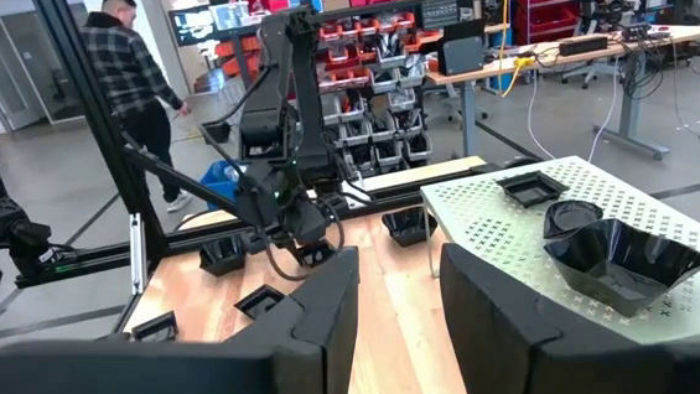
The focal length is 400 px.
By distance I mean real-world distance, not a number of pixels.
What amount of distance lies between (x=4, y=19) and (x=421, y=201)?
20.893 ft

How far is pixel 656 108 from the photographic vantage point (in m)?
3.18

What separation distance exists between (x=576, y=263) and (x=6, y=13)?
6696 millimetres

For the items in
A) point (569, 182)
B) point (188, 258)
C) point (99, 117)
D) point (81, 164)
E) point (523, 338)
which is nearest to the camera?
point (523, 338)

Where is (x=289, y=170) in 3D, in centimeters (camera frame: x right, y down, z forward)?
(-8.9, -3.9, 58.8)

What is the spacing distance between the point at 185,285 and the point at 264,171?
11.93 inches

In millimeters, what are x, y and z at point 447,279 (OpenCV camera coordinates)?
(24, 20, 97)

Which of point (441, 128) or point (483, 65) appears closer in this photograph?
point (483, 65)

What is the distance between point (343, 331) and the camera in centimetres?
7.5

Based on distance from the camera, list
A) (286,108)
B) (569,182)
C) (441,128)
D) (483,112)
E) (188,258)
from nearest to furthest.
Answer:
(569,182) → (286,108) → (188,258) → (441,128) → (483,112)

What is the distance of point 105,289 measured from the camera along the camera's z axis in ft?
7.49

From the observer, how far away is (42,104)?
531.2 centimetres

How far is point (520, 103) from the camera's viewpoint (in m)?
3.87

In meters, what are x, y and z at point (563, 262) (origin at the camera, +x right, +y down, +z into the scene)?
(0.180, 0.055, 0.333)

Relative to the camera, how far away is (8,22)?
493.7 centimetres

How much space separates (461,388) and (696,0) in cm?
473.3

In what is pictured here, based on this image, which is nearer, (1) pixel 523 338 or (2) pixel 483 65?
(1) pixel 523 338

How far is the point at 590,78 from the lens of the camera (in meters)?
4.06

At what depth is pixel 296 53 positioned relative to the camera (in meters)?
0.71

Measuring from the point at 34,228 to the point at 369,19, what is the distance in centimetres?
184.7

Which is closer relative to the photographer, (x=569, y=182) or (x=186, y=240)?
(x=569, y=182)

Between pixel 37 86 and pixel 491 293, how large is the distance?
6751 millimetres

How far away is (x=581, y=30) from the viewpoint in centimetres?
351.2
